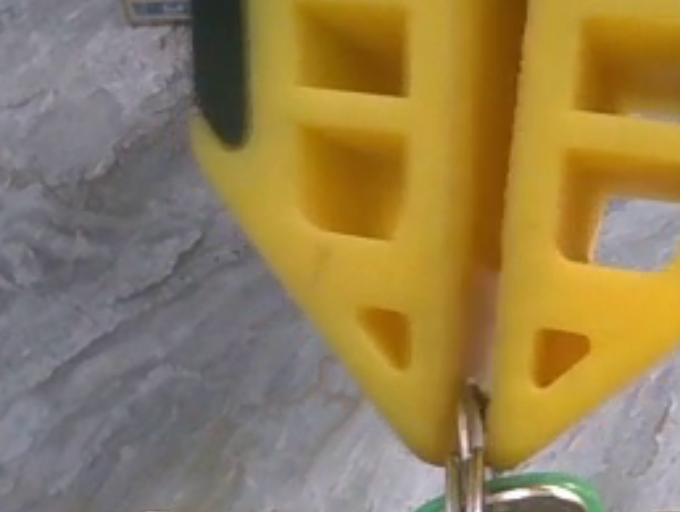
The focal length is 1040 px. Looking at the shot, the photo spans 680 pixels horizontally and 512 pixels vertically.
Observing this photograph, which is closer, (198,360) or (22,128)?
(198,360)

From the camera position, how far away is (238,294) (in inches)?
13.73

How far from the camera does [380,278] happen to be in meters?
0.093

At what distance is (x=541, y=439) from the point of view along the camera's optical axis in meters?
0.093

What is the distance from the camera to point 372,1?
0.087m

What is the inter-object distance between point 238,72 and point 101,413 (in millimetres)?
243

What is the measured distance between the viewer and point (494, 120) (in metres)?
0.094

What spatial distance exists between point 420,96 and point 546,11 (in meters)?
0.013

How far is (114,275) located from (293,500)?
0.116 m

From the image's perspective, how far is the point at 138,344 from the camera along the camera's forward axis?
0.339 metres

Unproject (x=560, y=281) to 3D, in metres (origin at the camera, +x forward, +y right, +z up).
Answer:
(0.088, 0.019, -0.002)

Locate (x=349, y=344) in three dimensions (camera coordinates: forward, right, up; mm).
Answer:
(97, 1, -8)

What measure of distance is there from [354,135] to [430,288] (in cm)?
1.5

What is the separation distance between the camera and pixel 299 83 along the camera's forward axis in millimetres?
92

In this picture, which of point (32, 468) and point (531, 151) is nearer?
point (531, 151)

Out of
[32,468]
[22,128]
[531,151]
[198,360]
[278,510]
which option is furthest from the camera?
[22,128]

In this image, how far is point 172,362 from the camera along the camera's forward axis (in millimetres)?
331
